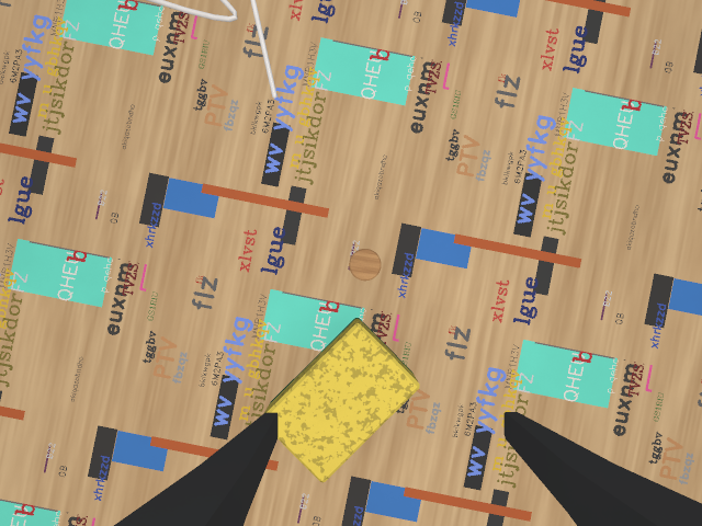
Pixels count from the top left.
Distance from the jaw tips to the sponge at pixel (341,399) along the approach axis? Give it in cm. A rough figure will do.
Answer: 11cm.
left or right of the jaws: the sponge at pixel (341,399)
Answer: Left.
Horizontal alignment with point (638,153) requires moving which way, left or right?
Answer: Right.
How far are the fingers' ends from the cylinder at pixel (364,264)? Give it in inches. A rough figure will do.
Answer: 5in.
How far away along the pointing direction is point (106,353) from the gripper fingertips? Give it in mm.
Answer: 145mm.
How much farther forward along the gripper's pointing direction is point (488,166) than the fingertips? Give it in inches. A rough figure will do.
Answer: 6in.
